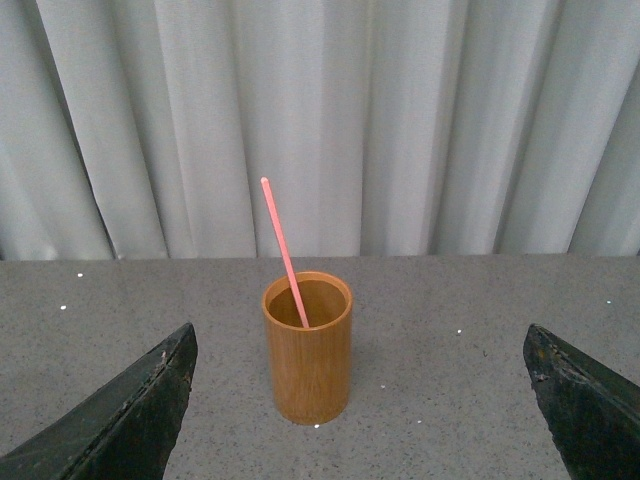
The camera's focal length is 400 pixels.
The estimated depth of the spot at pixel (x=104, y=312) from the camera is 53.0 centimetres.
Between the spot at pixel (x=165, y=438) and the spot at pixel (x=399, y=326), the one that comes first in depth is the spot at pixel (x=165, y=438).
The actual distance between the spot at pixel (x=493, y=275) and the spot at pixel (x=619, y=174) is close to 24.6 centimetres.
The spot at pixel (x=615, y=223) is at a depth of 63.3 centimetres.
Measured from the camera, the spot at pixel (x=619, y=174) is 59.9 centimetres away.
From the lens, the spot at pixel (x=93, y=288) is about 57.2 centimetres away.
